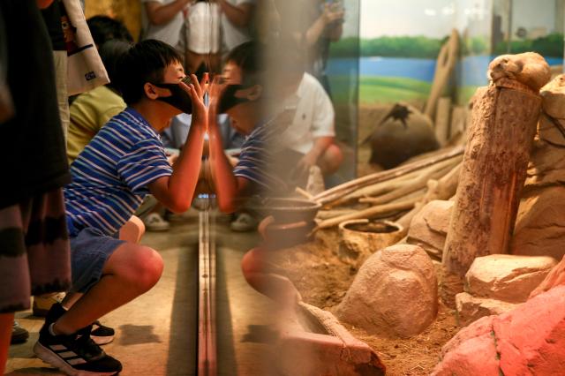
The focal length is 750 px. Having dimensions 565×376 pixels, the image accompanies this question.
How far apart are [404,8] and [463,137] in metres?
1.20

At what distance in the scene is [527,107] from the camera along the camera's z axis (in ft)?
7.93

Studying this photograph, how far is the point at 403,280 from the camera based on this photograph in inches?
89.5

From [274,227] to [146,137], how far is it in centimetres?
67

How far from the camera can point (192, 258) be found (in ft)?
7.98

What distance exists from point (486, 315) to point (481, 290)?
0.10m

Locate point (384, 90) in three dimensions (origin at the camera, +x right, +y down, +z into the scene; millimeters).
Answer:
(890, -851, 6504)

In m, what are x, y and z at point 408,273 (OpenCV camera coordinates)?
(0.39, 0.26, 2.31)

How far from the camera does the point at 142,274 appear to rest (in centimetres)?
198

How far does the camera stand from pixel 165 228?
7.02ft

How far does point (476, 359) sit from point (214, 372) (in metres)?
0.62

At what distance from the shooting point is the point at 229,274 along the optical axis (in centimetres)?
159

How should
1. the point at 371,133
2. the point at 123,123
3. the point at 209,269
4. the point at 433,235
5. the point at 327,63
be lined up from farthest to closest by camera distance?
the point at 371,133 → the point at 433,235 → the point at 209,269 → the point at 123,123 → the point at 327,63

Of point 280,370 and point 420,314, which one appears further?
point 420,314

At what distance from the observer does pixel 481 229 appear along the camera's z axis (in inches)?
96.0

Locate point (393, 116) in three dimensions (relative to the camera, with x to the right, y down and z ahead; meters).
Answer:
(0.98, -0.63, 6.62)

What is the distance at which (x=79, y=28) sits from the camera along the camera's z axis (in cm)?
156

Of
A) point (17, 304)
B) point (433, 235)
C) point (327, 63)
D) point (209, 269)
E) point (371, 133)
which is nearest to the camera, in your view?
point (17, 304)

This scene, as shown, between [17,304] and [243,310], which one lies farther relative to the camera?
[243,310]

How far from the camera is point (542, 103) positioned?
251 centimetres

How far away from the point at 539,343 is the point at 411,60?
530cm

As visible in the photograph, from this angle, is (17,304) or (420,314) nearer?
(17,304)

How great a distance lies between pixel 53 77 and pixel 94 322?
3.14 ft
